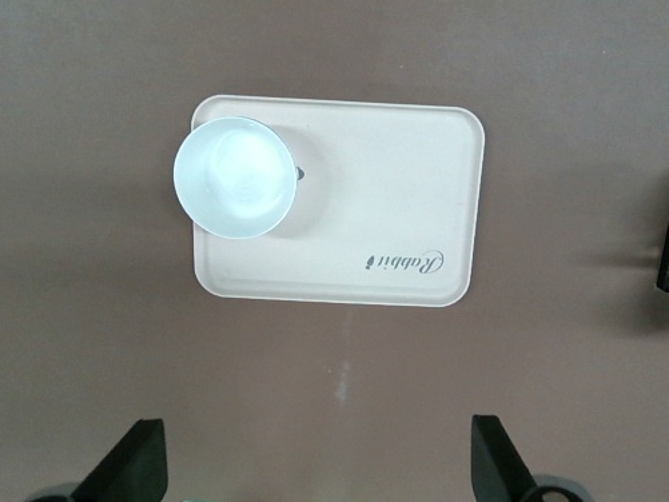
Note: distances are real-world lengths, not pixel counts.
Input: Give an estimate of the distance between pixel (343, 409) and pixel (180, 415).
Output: 7.8 in
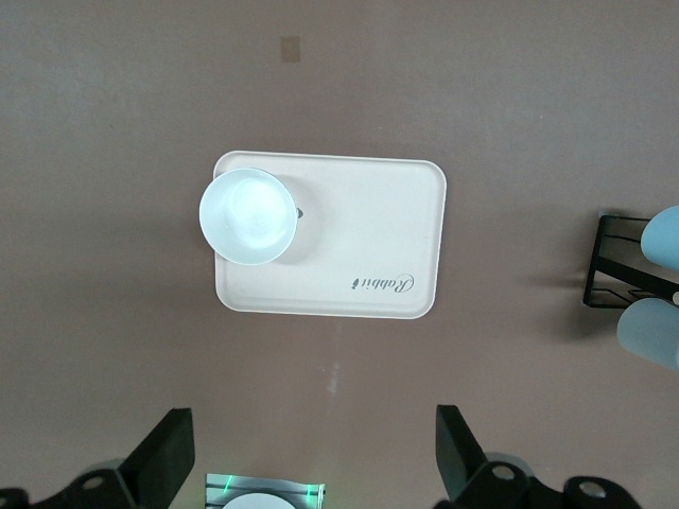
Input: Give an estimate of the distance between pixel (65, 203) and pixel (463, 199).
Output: 21.2 in
